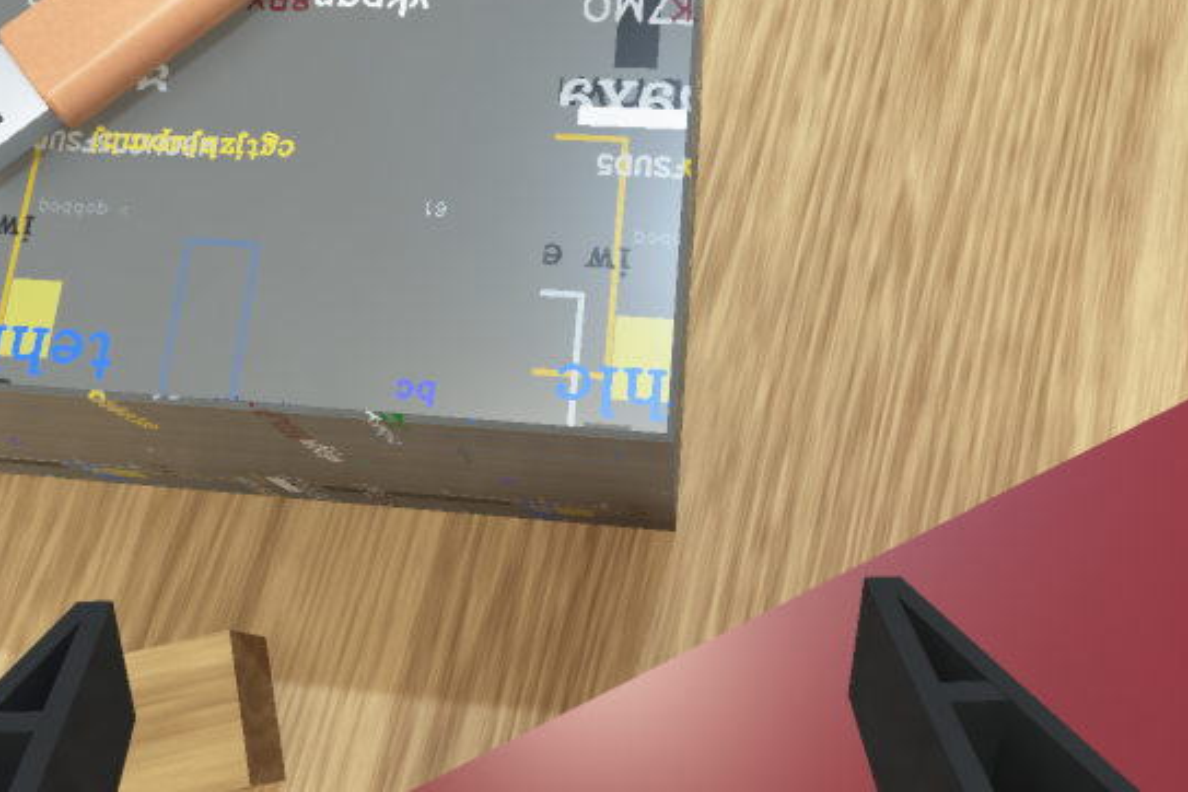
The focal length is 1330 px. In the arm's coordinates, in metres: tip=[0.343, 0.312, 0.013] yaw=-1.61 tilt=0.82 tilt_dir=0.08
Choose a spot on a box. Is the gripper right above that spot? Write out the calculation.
Box: pixel (243, 208)
Where the gripper would land if lowered straight down: (574, 679)
Offset right in the image ≈ -0.031 m
Offset up in the image ≈ 0.054 m
Image right, in the arm's axes = (cos(yaw), sin(yaw)) = (cos(-1.61), sin(-1.61)) = (-0.039, -0.999)
Image up, in the arm's axes = (-sin(yaw), cos(yaw)) = (0.999, -0.039)
Move = offset right × image right + offset up × image up = -0.031 × (-0.039, -0.999) + 0.054 × (0.999, -0.039) = (0.055, 0.029) m
Target = tip + move = (0.343, 0.312) + (0.055, 0.029) = (0.398, 0.341) m
Length of the move = √(0.055² + 0.029²) = 0.062 m
Lined up (within 0.02 m)? 0.062 ≥ 0.02, so no
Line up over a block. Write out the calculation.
Block: pixel (202, 716)
Where the gripper would land if lowered straight down: (574, 679)
Offset right in the image ≈ -0.055 m
Offset up in the image ≈ -0.003 m
Image right, in the arm's axes = (cos(yaw), sin(yaw)) = (cos(-1.61), sin(-1.61)) = (-0.039, -0.999)
Image up, in the arm's axes = (-sin(yaw), cos(yaw)) = (0.999, -0.039)
Move = offset right × image right + offset up × image up = -0.055 × (-0.039, -0.999) + (-0.003) × (0.999, -0.039) = (-0.001, 0.055) m
Target = tip + move = (0.343, 0.312) + (-0.001, 0.055) = (0.342, 0.367) m
Length of the move = √((-0.001)² + 0.055²) = 0.055 m
Lined up already (within 0.02 m)? 0.055 ≥ 0.02, so no
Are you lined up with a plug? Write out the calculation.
Plug: pixel (101, 33)
Where the gripper would land if lowered straight down: (574, 679)
Offset right in the image ≈ -0.047 m
Offset up in the image ≈ 0.074 m
Image right, in the arm's axes = (cos(yaw), sin(yaw)) = (cos(-1.61), sin(-1.61)) = (-0.039, -0.999)
Image up, in the arm's axes = (-sin(yaw), cos(yaw)) = (0.999, -0.039)
Move = offset right × image right + offset up × image up = -0.047 × (-0.039, -0.999) + 0.074 × (0.999, -0.039) = (0.076, 0.044) m
Target = tip + move = (0.343, 0.312) + (0.076, 0.044) = (0.419, 0.356) m
Length of the move = √(0.076² + 0.044²) = 0.088 m
Lined up (within 0.02 m)? 0.088 ≥ 0.02, so no
